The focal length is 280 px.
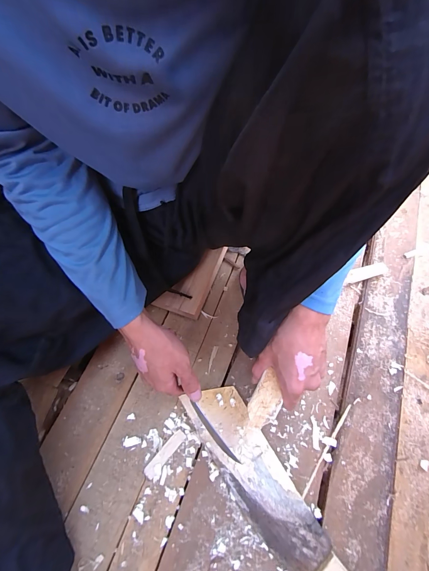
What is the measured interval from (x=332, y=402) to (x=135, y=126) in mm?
499

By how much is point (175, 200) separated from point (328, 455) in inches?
18.04

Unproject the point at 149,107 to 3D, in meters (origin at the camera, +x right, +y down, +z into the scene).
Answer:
(-0.051, -0.140, 0.218)

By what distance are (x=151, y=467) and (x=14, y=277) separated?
13.67 inches

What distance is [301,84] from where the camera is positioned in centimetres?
13.4

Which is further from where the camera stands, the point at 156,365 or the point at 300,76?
the point at 156,365

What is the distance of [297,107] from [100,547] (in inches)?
22.57

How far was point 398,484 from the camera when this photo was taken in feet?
1.404

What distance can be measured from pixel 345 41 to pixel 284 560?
0.556 meters

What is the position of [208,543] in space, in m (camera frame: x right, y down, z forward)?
(-0.008, 0.369, 0.397)

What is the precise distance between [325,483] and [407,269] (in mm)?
448

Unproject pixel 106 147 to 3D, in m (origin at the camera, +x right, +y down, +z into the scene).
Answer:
(-0.095, -0.122, 0.245)

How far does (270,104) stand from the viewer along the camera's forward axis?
142 mm

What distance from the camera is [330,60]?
12.5 centimetres

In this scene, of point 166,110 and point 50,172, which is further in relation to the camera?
point 50,172

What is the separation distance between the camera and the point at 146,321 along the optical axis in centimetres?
34.8

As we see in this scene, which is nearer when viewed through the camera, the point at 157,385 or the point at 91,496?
the point at 157,385

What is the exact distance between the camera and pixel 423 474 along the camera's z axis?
432 millimetres

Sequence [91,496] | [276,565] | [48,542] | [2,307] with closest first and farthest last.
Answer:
[2,307] < [48,542] < [276,565] < [91,496]

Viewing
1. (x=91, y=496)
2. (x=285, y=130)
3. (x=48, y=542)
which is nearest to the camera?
(x=285, y=130)

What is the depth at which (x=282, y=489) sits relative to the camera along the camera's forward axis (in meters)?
0.408

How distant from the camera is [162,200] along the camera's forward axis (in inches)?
14.47

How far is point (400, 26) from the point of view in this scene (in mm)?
111
